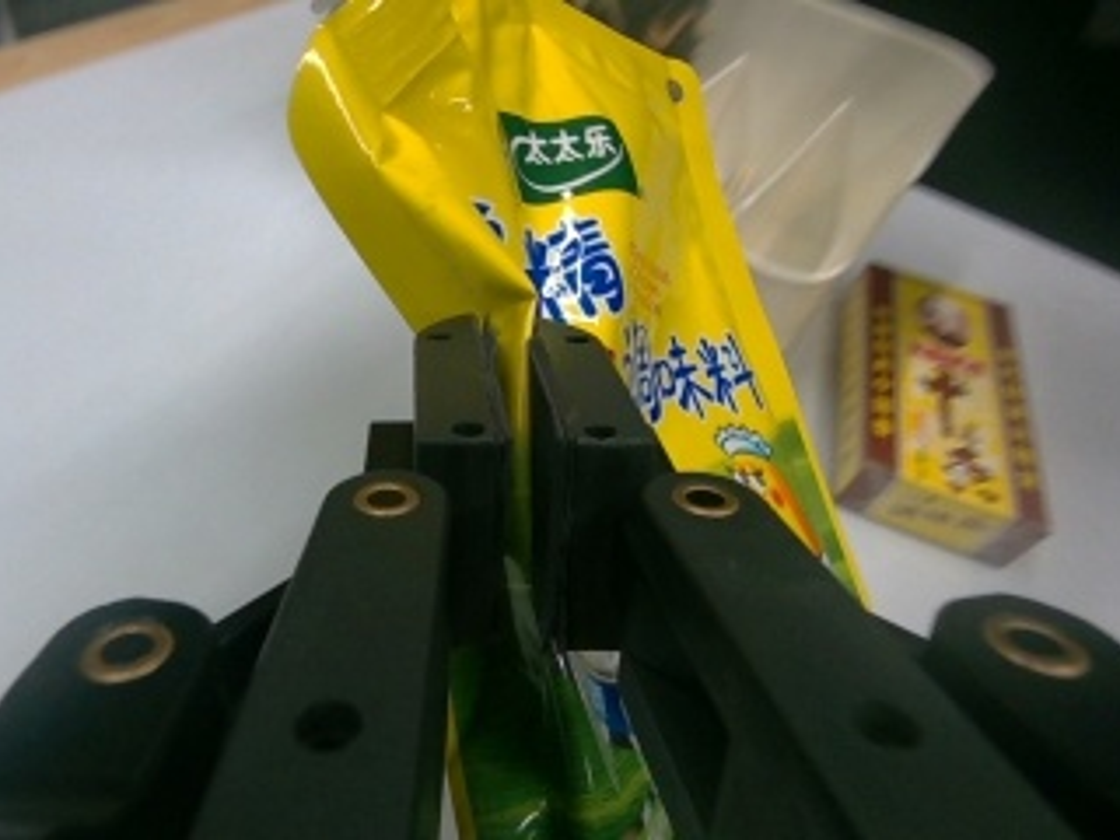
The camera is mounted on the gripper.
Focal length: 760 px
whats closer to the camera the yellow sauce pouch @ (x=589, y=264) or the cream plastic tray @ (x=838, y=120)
the yellow sauce pouch

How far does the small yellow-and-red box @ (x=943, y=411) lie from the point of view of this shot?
about 26.3cm

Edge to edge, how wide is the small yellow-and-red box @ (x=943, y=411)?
about 6.5cm

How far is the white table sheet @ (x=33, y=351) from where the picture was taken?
about 25.1cm

